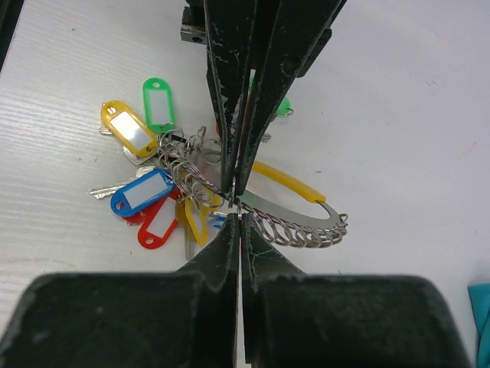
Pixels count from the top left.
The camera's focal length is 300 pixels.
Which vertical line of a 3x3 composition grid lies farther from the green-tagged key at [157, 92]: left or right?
right
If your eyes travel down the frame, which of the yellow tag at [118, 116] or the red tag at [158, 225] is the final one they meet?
the red tag
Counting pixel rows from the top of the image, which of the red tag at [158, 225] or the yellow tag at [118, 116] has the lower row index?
the yellow tag
